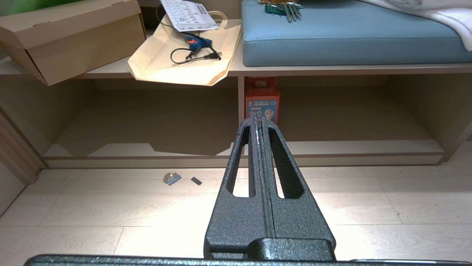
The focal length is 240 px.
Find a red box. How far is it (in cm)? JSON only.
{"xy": [261, 91], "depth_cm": 91.2}
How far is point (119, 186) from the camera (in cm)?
91.8
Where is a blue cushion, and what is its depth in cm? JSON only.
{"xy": [348, 32], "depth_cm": 68.1}
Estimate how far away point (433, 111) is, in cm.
97.5
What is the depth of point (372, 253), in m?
0.719
